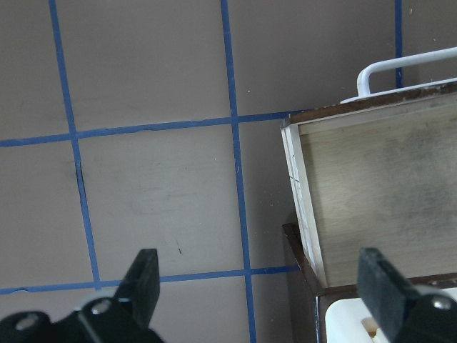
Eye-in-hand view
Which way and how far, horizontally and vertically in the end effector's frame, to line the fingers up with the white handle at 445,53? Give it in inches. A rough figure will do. right: 8 / up: 5
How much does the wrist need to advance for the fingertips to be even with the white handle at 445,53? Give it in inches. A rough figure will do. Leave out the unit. 8
